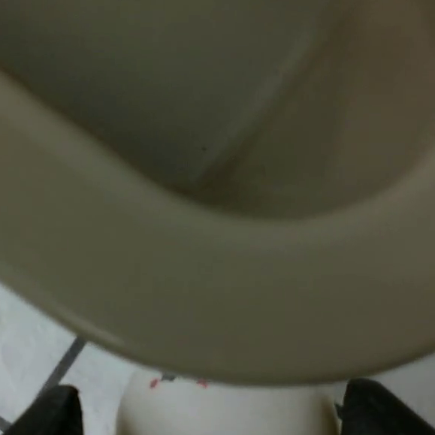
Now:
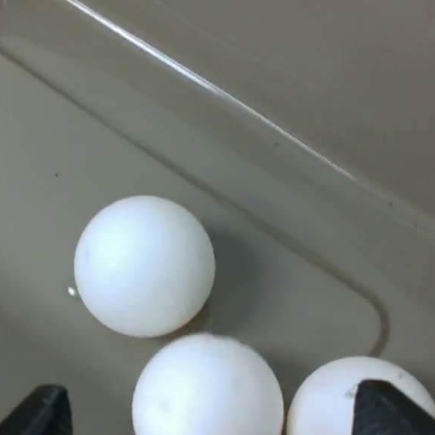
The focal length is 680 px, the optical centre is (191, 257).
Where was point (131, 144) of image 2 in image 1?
out of view
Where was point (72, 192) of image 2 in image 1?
out of view
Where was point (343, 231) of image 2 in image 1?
out of view
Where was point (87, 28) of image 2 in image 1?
out of view
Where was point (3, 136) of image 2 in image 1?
out of view
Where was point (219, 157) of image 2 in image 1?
out of view
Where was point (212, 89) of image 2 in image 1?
out of view
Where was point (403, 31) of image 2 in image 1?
out of view
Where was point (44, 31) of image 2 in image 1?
out of view
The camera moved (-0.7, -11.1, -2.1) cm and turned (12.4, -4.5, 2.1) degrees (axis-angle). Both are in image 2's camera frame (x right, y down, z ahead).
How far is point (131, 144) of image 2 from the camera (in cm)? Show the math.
In image 1: out of view, so can't triangulate
Depth ≈ 22.7 cm
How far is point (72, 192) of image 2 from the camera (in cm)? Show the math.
In image 1: out of view, so can't triangulate
Depth ≈ 22.0 cm
